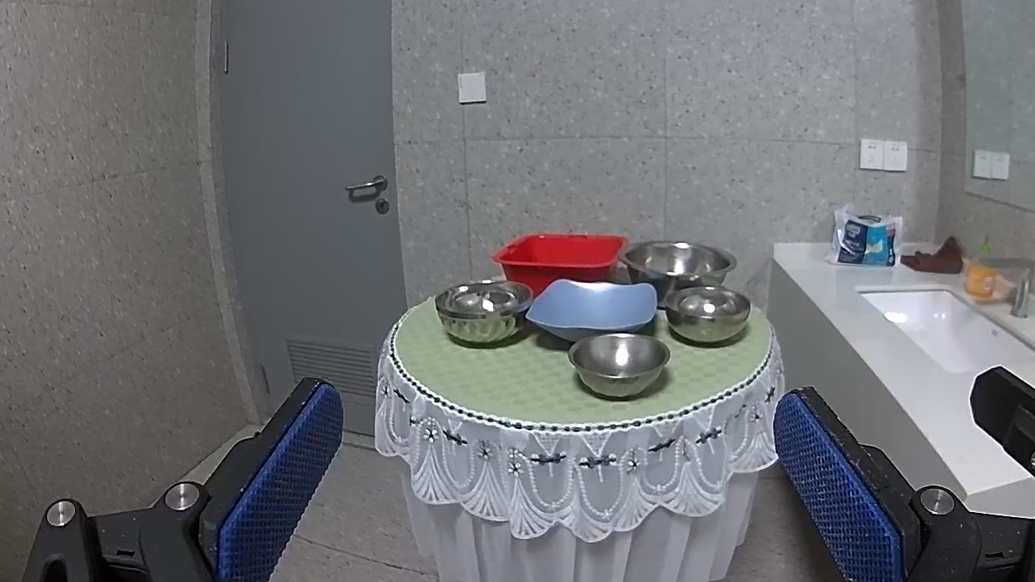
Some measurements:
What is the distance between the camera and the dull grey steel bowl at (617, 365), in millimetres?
627 millimetres
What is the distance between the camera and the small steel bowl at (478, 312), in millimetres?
719 millimetres
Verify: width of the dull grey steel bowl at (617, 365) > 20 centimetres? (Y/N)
N
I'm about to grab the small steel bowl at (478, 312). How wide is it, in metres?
0.133 metres
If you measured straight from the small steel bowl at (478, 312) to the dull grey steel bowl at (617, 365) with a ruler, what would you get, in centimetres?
21.5 centimetres
